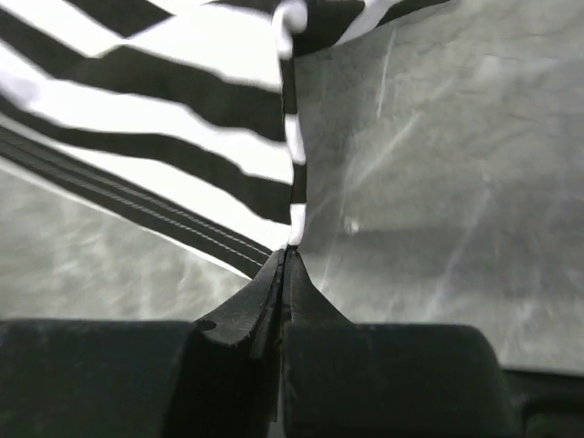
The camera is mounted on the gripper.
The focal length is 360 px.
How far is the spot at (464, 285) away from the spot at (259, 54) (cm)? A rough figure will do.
13 cm
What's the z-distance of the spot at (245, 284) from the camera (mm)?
194 mm
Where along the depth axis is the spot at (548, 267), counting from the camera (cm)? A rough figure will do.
14 cm
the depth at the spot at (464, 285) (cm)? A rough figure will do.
16 cm
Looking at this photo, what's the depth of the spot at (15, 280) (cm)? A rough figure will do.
26 cm
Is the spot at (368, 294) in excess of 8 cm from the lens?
Yes
